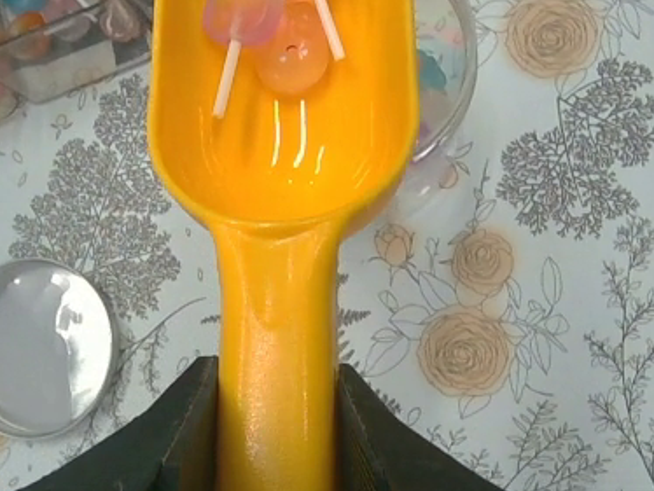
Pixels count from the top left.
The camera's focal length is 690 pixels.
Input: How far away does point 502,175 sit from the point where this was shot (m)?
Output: 0.313
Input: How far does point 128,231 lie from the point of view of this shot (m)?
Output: 0.330
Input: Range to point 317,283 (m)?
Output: 0.127
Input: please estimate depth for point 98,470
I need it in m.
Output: 0.083
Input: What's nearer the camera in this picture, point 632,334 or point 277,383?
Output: point 277,383
